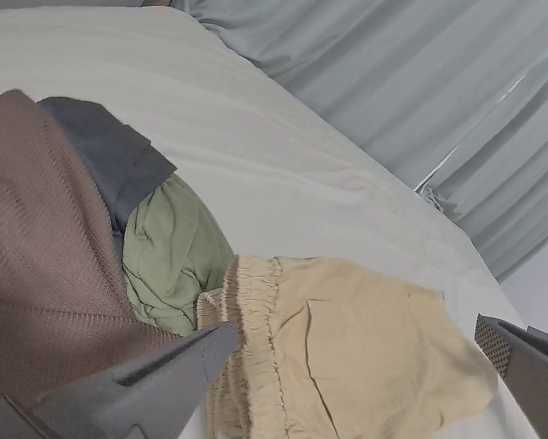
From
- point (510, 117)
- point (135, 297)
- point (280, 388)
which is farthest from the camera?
point (510, 117)

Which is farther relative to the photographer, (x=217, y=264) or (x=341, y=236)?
(x=341, y=236)

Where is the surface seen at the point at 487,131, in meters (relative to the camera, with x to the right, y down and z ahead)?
(1.051, -0.441, 0.938)

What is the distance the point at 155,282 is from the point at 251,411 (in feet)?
0.34

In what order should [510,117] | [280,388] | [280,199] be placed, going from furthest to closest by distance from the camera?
1. [510,117]
2. [280,199]
3. [280,388]

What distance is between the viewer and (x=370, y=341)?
0.864 feet

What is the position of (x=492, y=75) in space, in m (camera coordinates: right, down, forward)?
(0.959, -0.667, 0.764)

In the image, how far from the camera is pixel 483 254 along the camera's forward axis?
1.42 m

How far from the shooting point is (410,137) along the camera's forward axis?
1.06 m

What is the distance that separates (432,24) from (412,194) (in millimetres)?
781

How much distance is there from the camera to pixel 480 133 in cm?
95.5

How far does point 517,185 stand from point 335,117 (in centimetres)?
123.9

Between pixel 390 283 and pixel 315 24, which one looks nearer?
pixel 390 283

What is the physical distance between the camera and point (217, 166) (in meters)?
0.36

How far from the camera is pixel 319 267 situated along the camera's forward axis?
8.47 inches

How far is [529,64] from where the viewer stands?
0.68m

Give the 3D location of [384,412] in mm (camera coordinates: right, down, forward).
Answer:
(87, 181, 189)

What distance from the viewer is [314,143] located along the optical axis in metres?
0.70

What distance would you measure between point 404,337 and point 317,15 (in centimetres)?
105.1

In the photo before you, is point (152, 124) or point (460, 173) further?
point (460, 173)

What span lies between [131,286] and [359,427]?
0.20 meters

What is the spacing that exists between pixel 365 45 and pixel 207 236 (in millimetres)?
1018

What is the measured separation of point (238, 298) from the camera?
161mm
